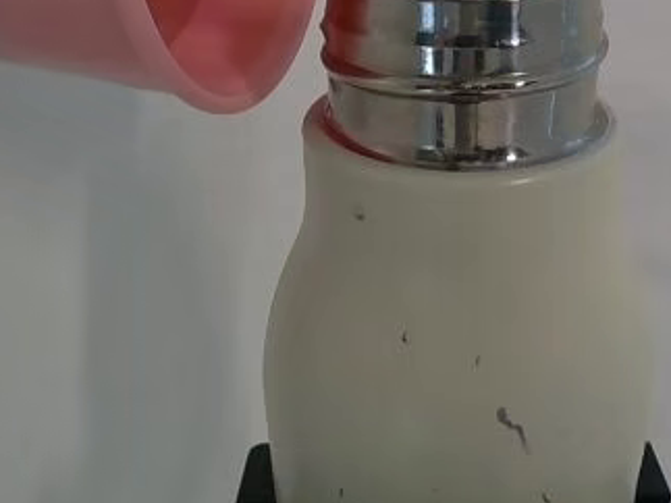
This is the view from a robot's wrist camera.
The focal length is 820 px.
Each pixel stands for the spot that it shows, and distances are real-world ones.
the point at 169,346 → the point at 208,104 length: 7.3 in
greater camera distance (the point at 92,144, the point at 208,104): The point at 92,144
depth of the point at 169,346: 11.7 in
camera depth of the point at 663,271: 15.4 in
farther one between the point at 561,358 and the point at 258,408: The point at 258,408
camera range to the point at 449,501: 5.0 in
